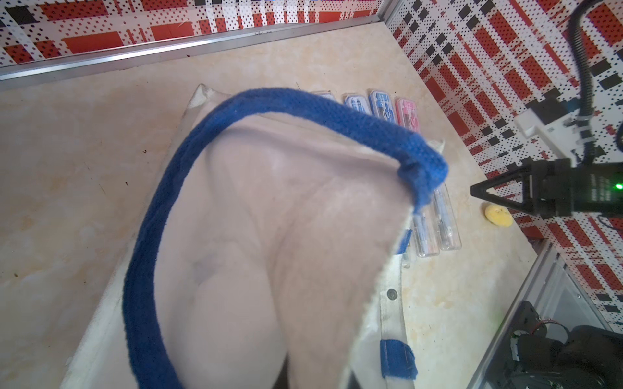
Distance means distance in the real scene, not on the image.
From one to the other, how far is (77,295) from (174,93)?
289mm

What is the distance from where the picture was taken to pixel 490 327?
16.98 inches

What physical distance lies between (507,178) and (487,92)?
0.367 metres

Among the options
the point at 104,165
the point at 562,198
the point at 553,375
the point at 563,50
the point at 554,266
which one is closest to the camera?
the point at 562,198

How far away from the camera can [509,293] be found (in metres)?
0.477

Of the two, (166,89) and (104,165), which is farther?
(166,89)

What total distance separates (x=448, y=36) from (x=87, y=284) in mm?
836

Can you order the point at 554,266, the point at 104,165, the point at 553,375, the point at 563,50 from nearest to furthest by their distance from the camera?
1. the point at 104,165
2. the point at 553,375
3. the point at 563,50
4. the point at 554,266

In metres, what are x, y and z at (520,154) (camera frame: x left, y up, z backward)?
(-0.527, 0.088, -0.548)

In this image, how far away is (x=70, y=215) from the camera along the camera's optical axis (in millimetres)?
267

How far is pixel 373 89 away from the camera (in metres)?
0.524

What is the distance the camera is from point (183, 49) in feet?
1.288

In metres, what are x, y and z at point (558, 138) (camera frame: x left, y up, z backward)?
(-0.322, 0.065, -0.284)

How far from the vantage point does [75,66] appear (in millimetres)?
326

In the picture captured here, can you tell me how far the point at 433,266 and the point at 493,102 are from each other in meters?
0.426

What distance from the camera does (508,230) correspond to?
53.7 cm

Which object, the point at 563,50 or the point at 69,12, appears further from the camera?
the point at 563,50

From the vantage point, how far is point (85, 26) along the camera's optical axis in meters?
0.324

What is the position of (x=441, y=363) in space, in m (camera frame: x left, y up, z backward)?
(-0.222, -0.276, -0.373)

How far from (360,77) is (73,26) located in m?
0.506

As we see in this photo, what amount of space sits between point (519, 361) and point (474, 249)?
0.620 ft

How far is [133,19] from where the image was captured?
1.154 ft

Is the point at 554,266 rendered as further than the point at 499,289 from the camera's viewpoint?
Yes
